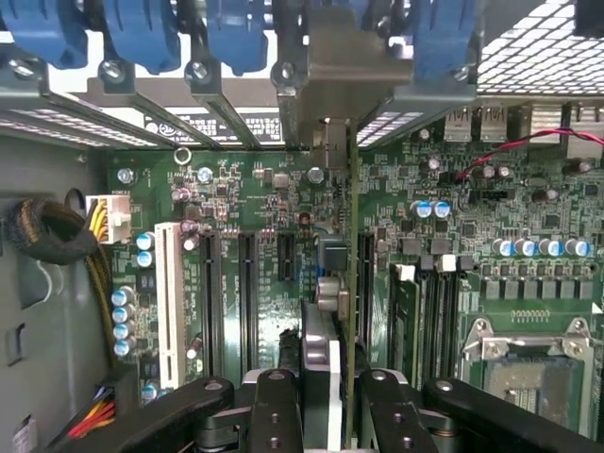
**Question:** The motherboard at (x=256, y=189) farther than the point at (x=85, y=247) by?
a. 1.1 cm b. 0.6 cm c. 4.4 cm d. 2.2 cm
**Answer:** c. 4.4 cm

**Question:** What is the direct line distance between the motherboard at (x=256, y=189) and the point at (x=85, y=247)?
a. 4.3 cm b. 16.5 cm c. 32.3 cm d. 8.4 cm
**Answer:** d. 8.4 cm

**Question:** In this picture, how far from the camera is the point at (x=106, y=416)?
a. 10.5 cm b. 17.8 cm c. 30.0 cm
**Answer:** b. 17.8 cm

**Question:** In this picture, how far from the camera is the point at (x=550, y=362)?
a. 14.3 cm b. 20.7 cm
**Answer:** b. 20.7 cm

